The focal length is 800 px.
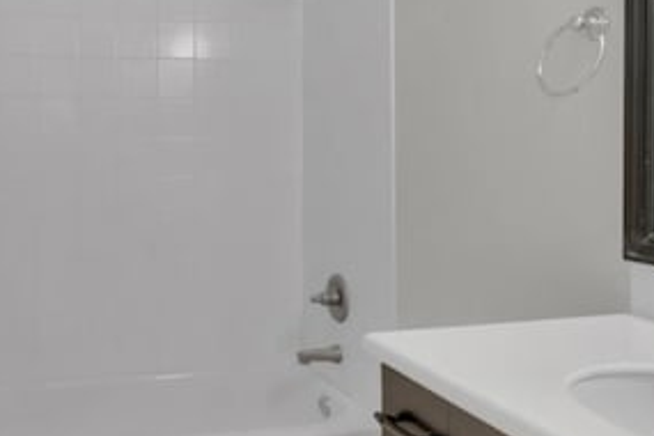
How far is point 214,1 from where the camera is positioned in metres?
2.93

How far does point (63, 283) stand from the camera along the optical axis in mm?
2748

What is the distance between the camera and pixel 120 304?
2831 mm

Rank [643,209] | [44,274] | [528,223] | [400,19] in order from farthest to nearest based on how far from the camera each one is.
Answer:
[44,274] > [400,19] > [528,223] > [643,209]

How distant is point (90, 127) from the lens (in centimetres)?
277

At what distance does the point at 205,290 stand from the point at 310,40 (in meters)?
1.00

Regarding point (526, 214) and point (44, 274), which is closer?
point (526, 214)

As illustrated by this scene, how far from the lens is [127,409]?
111 inches

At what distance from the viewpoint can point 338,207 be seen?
2.73 metres

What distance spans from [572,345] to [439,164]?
89cm

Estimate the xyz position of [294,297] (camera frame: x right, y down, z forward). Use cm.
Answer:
(-13, 30, 306)

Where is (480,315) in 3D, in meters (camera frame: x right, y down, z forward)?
(0.35, 0.23, 1.96)

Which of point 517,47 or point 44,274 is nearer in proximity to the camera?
point 517,47

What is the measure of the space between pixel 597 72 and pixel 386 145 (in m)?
0.85

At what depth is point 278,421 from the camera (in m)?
2.97

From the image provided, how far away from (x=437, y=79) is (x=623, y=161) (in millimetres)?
676

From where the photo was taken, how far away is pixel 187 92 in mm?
2897

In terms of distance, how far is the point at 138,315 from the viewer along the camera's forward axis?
286cm

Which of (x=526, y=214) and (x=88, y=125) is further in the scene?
(x=88, y=125)

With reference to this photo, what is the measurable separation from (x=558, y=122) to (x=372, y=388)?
109 cm

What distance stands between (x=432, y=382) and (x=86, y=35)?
210 centimetres

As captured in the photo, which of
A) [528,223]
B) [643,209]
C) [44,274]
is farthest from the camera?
[44,274]

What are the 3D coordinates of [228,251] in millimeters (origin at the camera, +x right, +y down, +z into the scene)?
(-374, 123, 2977)
